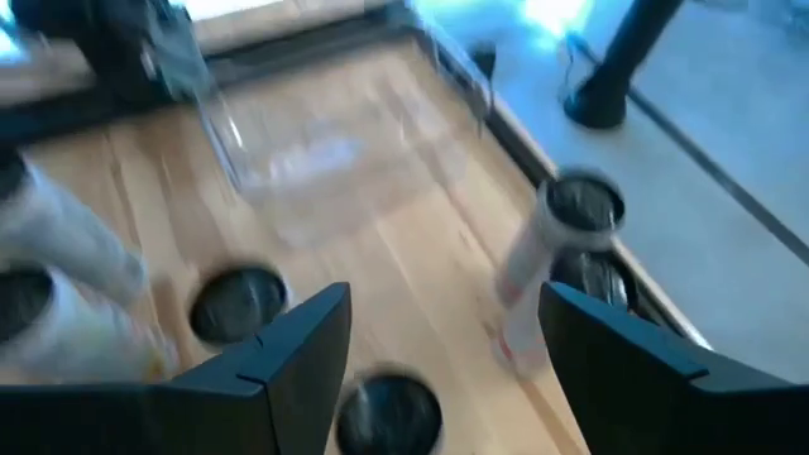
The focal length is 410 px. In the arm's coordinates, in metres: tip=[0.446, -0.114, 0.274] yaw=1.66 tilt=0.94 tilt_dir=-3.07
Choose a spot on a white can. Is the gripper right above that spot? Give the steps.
White can: pixel (80, 343)
Going straight down, the gripper lands at: (424, 393)
Gap right in the picture ≈ -0.204 m
Gap up in the picture ≈ 0.028 m
Picture right, in the arm's axes = (cos(yaw), sin(yaw)) = (cos(1.66), sin(1.66)) = (-0.089, 0.996)
Picture up, in the arm's axes = (-sin(yaw), cos(yaw)) = (-0.996, -0.089)
Move = gap right * picture right + gap up * picture up = -0.204 * (-0.089, 0.996) + 0.028 * (-0.996, -0.089) = (-0.010, -0.206) m
Target = tip + move = (0.446, -0.114) + (-0.010, -0.206) = (0.436, -0.320) m
Length of the move = sqrt((-0.010)^2 + (-0.206)^2) = 0.206 m
Lined up (within 0.02 m)? 0.206 >= 0.02, so no
